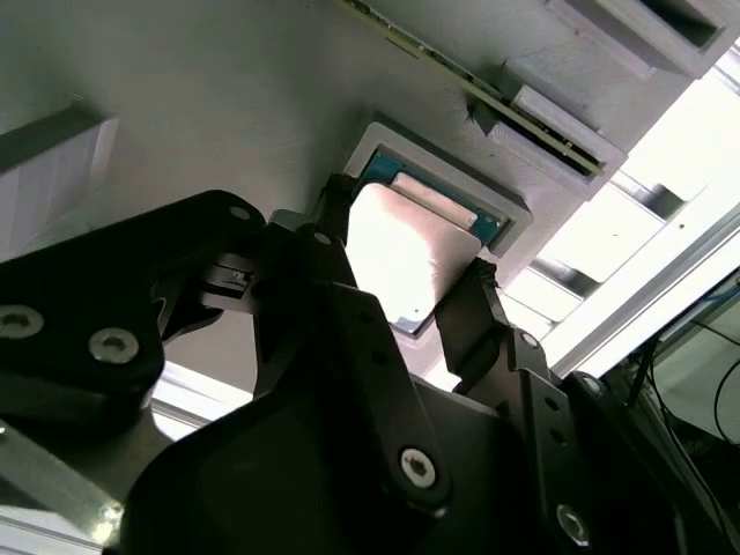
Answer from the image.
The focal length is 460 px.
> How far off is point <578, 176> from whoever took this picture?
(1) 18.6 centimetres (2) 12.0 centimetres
(2)
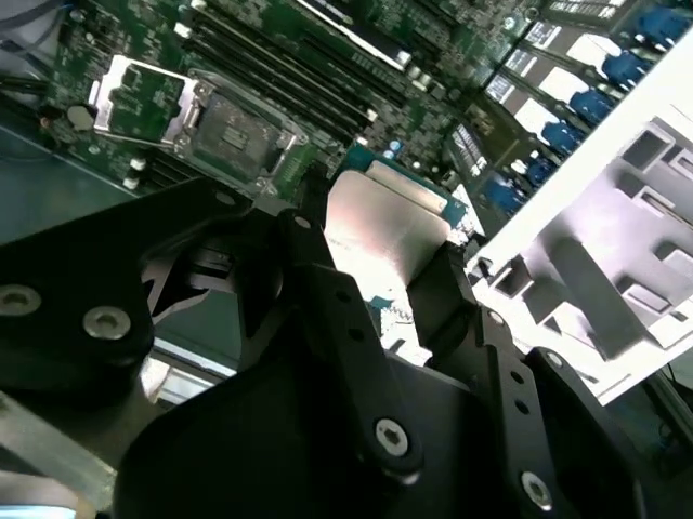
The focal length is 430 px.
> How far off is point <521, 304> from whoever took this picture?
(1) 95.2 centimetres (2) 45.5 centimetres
(2)
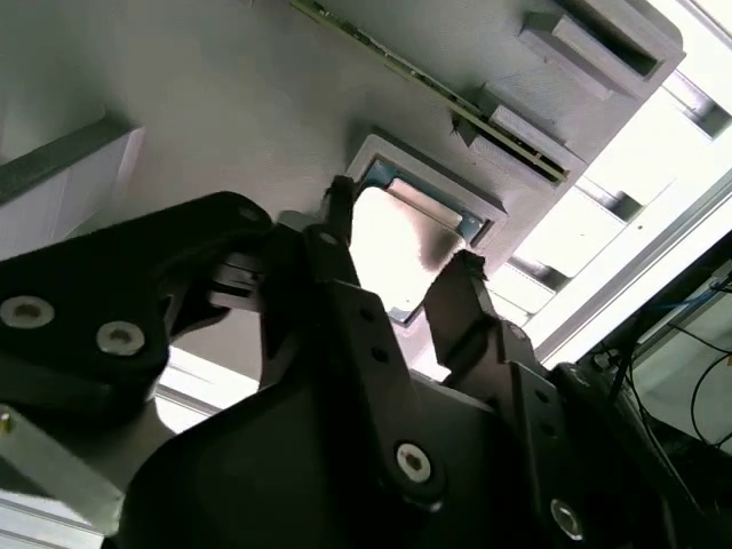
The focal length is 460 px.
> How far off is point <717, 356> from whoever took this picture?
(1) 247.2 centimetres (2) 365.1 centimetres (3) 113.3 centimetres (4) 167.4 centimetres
(3)
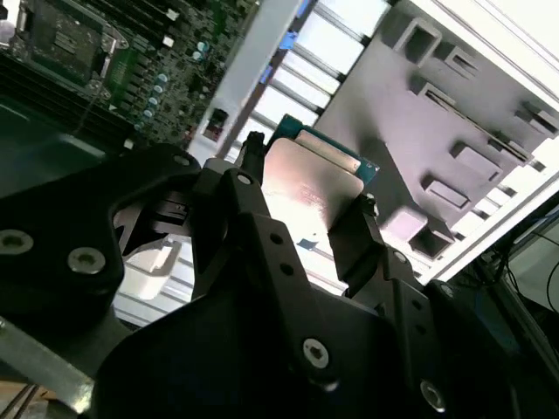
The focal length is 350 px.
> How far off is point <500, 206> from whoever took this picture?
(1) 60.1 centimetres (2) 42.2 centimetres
(2)
